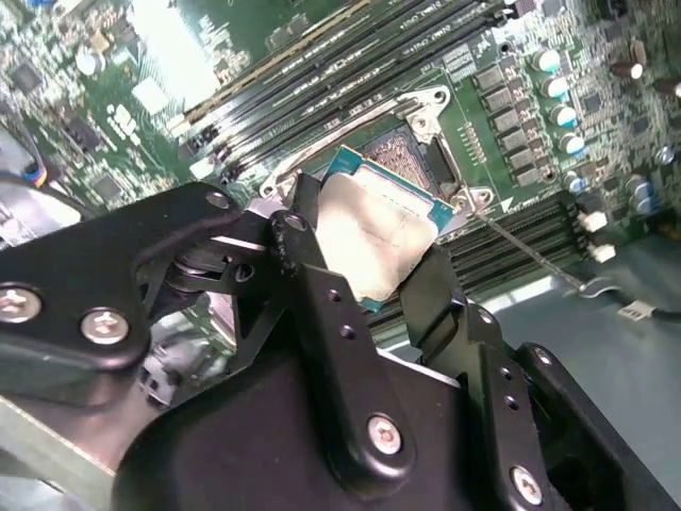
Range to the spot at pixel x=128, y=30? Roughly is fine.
18 centimetres
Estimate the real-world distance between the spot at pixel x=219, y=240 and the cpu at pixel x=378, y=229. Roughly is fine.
6 centimetres
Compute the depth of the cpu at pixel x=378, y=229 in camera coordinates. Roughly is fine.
15 centimetres
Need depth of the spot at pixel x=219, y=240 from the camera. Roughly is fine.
10 centimetres
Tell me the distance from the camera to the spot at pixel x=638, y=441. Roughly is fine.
16 centimetres
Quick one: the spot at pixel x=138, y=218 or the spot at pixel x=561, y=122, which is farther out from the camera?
The spot at pixel x=561, y=122
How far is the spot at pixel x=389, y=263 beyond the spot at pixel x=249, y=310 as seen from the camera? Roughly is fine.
4 centimetres
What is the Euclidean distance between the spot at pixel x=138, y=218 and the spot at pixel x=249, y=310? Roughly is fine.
4 centimetres
